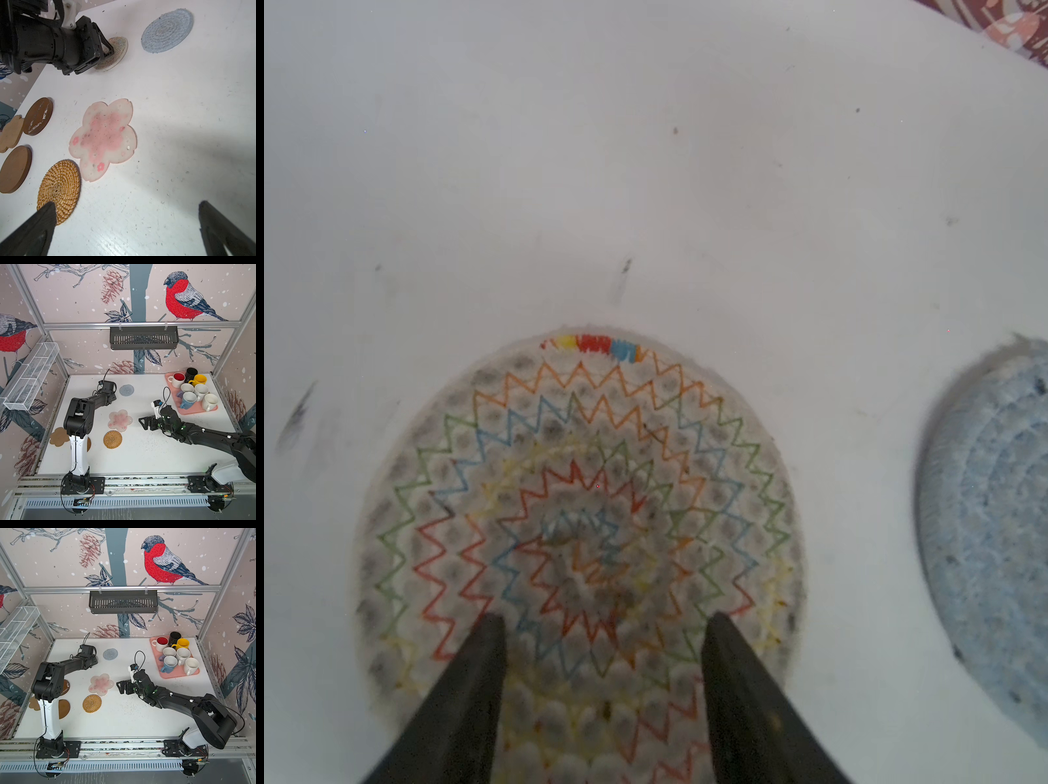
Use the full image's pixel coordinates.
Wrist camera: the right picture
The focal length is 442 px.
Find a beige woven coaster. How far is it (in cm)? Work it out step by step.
Position in the image: (583, 536)
Endpoints: (358, 559), (801, 559)
Span in the image = 801 - 358 = 443 px
Real span ≈ 10.6 cm
Depth = focal length · real span / span in the image = 442 · 10.6 / 443 = 10.6 cm
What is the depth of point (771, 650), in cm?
10.7
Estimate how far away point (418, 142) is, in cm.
12.1
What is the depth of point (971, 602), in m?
0.116
